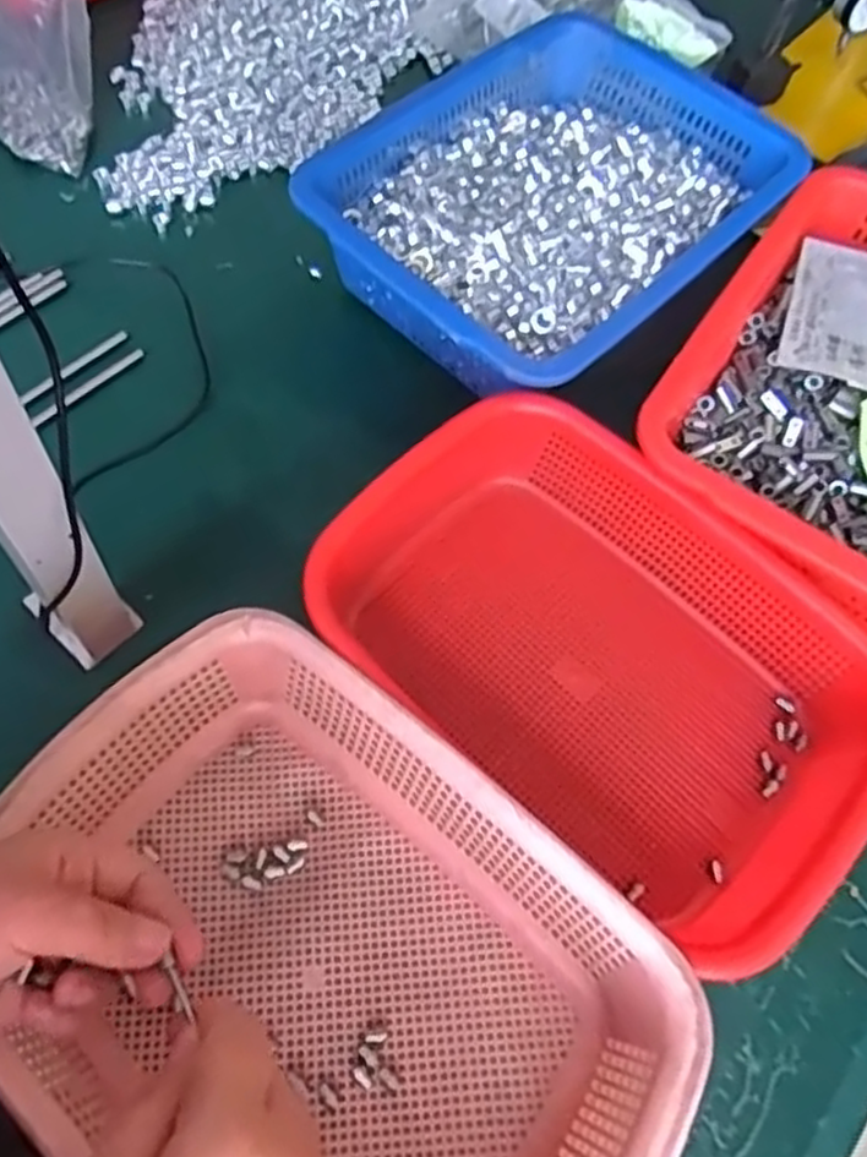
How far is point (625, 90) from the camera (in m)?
0.589
